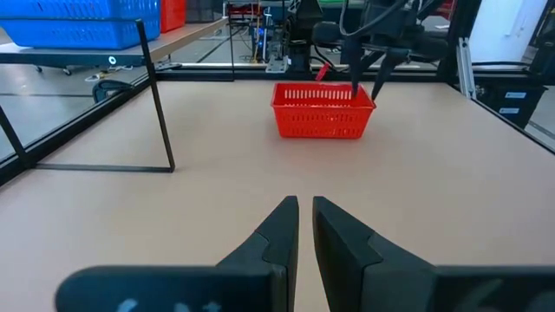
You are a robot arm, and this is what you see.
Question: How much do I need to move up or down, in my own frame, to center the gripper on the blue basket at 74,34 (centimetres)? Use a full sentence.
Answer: The gripper's vertical error to the blue basket at 74,34, expressed in its own frame, is 8.2 centimetres up.

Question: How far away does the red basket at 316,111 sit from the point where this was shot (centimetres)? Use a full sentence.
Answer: From the lens, the red basket at 316,111 is about 43.6 centimetres away.

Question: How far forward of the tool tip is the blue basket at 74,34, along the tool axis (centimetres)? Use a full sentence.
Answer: The along-axis distance from the fingertips to the blue basket at 74,34 works out to 27.1 centimetres.

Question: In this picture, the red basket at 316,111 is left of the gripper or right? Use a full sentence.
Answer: From the hand's current position, the red basket at 316,111 is to the right.

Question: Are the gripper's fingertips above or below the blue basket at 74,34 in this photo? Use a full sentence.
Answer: The gripper's fingertips appear below the blue basket at 74,34 in the photo.

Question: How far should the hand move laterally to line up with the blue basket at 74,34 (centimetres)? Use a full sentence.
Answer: The lateral shift required before the jaws line up with the blue basket at 74,34 is 26.1 centimetres to the left.

